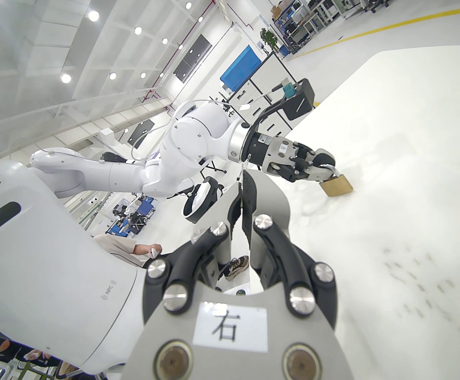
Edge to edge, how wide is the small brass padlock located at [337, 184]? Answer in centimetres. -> 4.2 centimetres
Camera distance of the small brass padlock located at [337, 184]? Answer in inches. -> 11.6 inches
